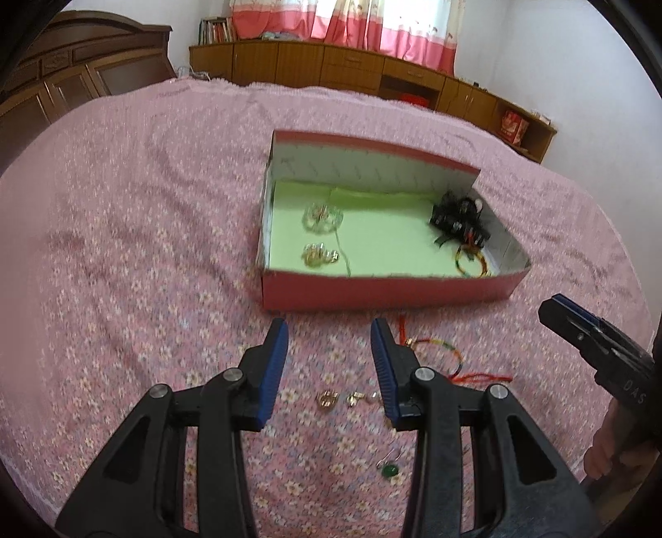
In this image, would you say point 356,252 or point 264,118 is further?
point 264,118

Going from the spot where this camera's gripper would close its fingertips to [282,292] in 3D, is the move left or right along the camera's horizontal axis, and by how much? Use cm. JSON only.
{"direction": "left", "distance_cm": 2.9}

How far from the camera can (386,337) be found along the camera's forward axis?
9.9 cm

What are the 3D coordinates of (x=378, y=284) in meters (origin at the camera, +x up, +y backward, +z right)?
(-0.013, -0.166, 0.034)

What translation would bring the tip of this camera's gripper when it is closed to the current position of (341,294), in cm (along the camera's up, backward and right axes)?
(1.5, -4.2, 1.1)

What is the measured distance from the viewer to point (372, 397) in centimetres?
15.6

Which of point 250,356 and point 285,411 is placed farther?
point 285,411

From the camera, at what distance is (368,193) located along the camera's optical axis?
0.954 ft

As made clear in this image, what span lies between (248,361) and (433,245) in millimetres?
244

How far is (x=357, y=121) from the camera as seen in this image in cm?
47.5

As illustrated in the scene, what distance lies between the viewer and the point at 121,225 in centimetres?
20.8

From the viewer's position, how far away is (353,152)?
256 mm

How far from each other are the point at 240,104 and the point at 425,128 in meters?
0.441

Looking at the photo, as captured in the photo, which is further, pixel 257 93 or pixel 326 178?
pixel 257 93

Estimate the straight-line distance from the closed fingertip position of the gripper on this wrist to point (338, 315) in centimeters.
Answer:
6.2

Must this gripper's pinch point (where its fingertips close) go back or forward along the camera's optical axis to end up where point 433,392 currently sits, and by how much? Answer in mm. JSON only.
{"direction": "back", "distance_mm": 66}

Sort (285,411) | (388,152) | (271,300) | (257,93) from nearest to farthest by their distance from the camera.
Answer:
(285,411), (271,300), (388,152), (257,93)

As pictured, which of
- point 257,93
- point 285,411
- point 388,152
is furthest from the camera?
point 257,93

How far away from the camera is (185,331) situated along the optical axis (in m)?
0.160

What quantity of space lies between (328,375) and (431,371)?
103 millimetres

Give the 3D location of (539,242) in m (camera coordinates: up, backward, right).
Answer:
(0.036, -0.302, 0.343)

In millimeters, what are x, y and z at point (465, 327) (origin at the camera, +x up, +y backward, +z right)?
(-57, -199, 124)

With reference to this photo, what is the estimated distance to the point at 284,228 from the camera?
0.249 m

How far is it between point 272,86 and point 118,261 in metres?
1.129

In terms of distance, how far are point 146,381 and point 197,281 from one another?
93 millimetres

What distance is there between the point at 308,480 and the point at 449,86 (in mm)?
2527

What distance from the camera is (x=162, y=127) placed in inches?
14.64
